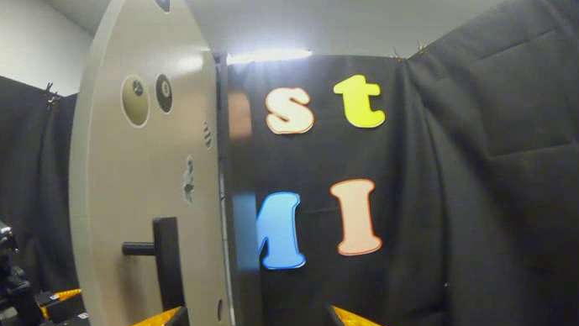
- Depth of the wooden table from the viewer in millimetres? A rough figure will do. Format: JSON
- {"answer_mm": null}
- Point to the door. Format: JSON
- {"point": [137, 228]}
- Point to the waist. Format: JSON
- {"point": null}
